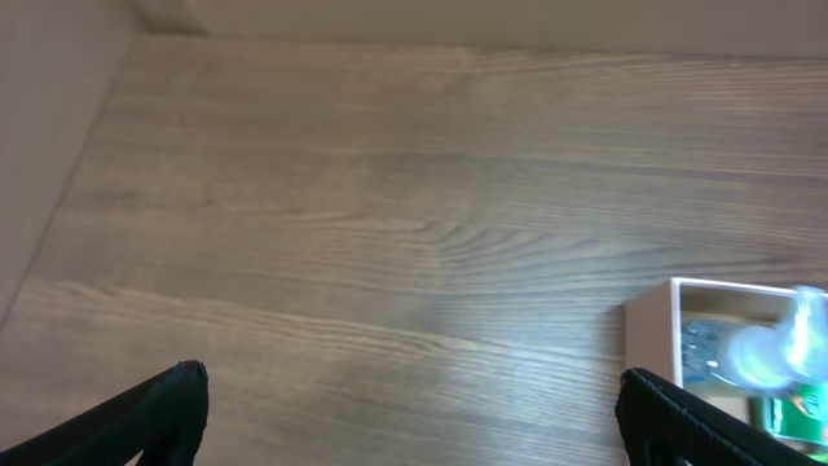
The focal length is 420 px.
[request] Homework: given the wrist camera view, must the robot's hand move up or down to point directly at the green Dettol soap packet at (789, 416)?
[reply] down
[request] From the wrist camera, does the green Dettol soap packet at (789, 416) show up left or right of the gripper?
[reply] right
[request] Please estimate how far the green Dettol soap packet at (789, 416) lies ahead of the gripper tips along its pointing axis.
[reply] 17.8 centimetres
